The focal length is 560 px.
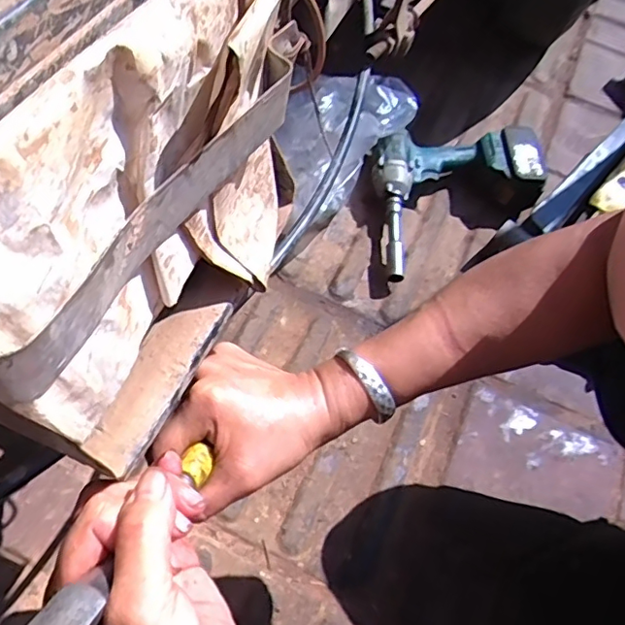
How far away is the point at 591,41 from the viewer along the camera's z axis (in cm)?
115.9

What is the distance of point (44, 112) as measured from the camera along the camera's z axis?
0.16m

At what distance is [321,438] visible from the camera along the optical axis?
0.33 meters

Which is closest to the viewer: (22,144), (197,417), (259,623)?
(22,144)

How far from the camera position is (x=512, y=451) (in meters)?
0.67

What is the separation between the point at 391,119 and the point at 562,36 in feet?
1.99

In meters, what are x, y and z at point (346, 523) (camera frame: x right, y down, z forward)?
(0.037, 0.228, 0.605)

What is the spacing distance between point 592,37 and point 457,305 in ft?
3.67

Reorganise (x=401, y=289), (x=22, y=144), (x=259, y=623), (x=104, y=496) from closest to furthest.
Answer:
(x=22, y=144)
(x=104, y=496)
(x=259, y=623)
(x=401, y=289)

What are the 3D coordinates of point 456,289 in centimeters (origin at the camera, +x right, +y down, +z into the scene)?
(8.7, -1.4, 33.8)

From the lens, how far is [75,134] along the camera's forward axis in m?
0.17

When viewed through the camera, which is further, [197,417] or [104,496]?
[197,417]

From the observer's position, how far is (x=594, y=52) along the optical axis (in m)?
1.15

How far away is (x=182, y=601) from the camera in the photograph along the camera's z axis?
228mm

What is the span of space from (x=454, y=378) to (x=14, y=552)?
47.3cm

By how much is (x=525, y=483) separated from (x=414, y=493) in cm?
13.3

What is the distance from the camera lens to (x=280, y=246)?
0.36 meters

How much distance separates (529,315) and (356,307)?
16.80 inches

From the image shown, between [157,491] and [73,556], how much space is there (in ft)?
0.13

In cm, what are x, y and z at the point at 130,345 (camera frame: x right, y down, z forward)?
(-7.7, 1.4, 23.7)

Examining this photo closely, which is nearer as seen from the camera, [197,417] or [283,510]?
[197,417]

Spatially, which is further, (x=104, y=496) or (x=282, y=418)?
(x=282, y=418)

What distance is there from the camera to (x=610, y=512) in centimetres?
64.7
